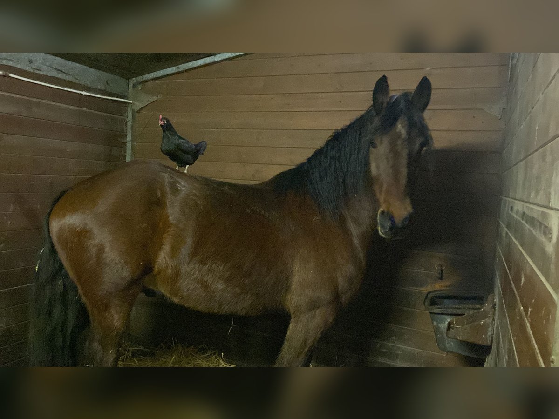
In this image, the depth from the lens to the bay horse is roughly 1.9 meters.
